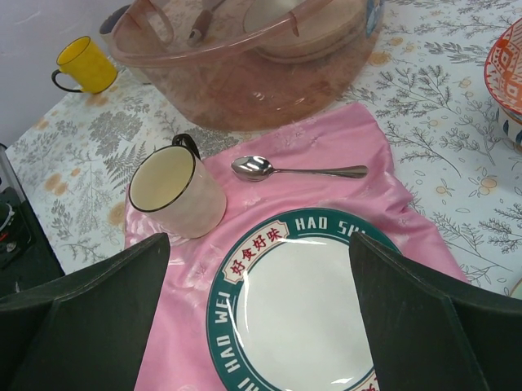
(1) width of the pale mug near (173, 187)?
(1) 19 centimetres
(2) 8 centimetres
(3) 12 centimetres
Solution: 2
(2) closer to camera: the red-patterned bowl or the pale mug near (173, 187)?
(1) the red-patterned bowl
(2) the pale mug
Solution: 1
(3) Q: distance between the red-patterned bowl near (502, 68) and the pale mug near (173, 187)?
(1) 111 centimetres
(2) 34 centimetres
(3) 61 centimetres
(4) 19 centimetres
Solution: 2
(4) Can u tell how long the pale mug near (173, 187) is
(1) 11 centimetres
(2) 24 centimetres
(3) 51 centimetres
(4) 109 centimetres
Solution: 1
